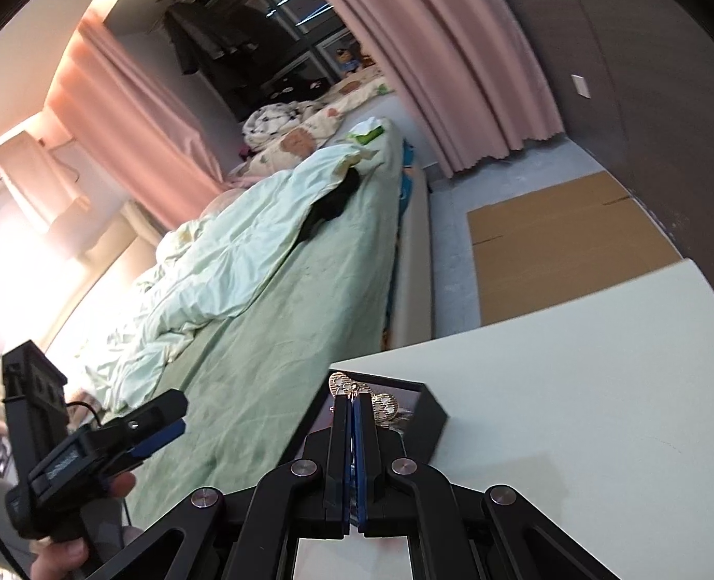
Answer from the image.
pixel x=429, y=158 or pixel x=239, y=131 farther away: pixel x=239, y=131
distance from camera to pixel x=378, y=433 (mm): 97
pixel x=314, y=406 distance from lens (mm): 272
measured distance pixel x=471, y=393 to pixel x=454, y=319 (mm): 694
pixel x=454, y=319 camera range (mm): 922
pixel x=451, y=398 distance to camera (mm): 263
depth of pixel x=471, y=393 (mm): 255
